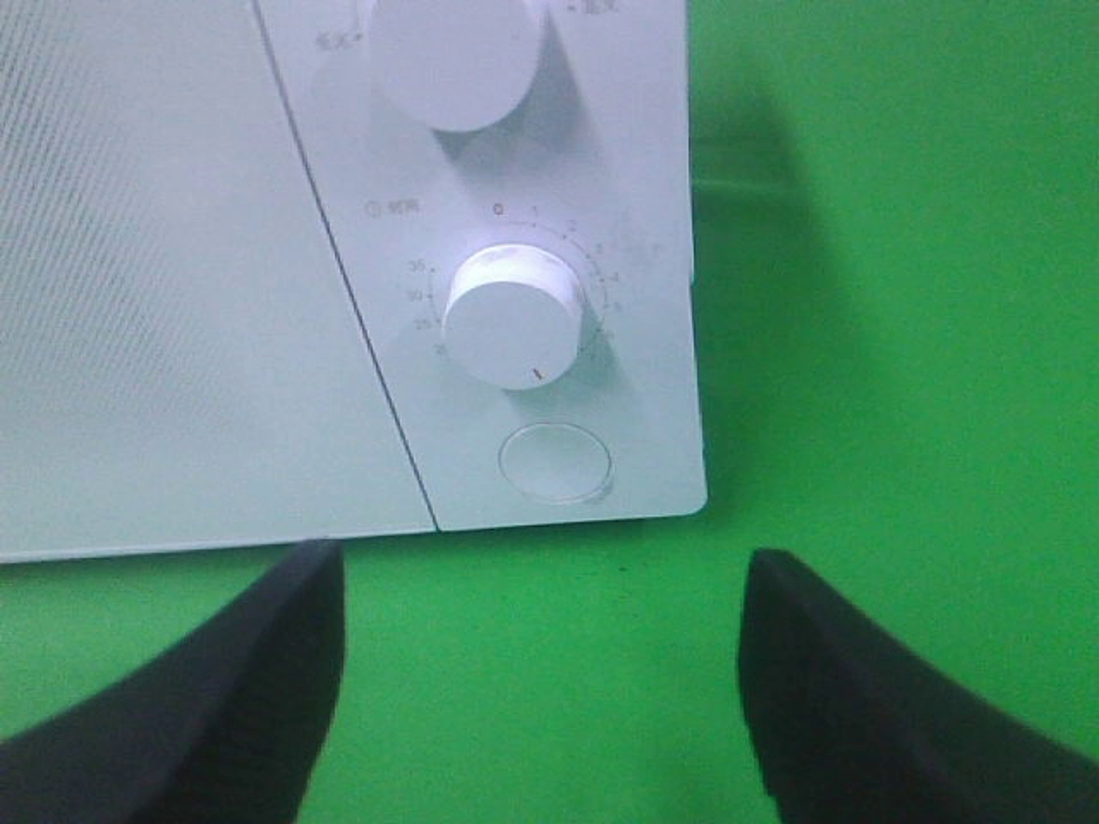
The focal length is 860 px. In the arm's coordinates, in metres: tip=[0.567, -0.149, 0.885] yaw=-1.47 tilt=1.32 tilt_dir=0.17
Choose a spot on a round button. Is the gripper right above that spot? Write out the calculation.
Round button: pixel (455, 60)
Where the gripper would land: below the image
Error right in the image ≈ -0.007 m
Error up in the image ≈ 0.106 m
Image right, in the arm's axes = (cos(yaw), sin(yaw)) = (cos(-1.47), sin(-1.47)) = (0.101, -0.995)
Image up, in the arm's axes = (-sin(yaw), cos(yaw)) = (0.995, 0.101)
Move = error right × image right + error up × image up = -0.007 × (0.101, -0.995) + 0.106 × (0.995, 0.101) = (0.105, 0.018) m
Goal = tip + move = (0.567, -0.149) + (0.105, 0.018) = (0.672, -0.131) m
Distance to move = √(0.105² + 0.018²) = 0.107 m
Lined up (within 0.02 m)? 0.107 ≥ 0.02, so no
